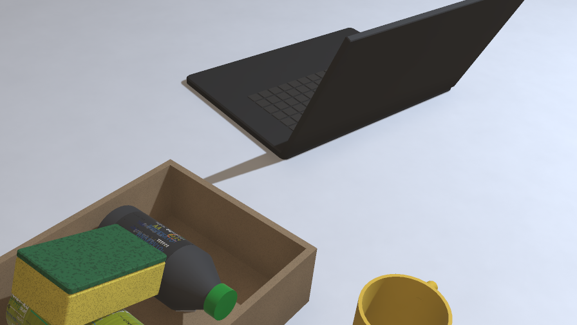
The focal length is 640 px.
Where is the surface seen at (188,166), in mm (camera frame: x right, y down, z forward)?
(-127, 5, 813)

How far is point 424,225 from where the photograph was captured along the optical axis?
2.499ft

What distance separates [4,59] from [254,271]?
57.7 centimetres

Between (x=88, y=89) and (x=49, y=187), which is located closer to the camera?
(x=49, y=187)

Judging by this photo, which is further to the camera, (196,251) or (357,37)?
(357,37)

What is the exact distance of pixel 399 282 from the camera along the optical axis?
1.773 ft

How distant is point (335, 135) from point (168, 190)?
0.27 metres

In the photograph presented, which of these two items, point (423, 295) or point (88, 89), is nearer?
point (423, 295)

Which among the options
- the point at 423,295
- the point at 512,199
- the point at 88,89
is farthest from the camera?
the point at 88,89

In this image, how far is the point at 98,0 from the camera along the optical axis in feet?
3.90

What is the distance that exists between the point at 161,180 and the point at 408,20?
325mm

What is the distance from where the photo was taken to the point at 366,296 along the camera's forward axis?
53.3 centimetres

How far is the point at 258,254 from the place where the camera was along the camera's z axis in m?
0.66

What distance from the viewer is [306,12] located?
48.32 inches

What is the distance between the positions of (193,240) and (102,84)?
36.5cm

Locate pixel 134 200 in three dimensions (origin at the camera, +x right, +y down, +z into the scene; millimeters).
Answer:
(-161, 40, 669)

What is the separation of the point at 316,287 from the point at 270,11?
693 millimetres

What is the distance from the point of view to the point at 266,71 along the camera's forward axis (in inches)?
39.47

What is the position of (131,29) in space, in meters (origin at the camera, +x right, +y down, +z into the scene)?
(-0.271, -0.230, 1.106)

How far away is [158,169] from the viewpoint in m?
0.68

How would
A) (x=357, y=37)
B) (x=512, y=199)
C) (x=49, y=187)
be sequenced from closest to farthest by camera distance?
(x=357, y=37) < (x=49, y=187) < (x=512, y=199)

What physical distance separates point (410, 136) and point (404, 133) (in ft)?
0.03

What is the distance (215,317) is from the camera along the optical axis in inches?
22.14
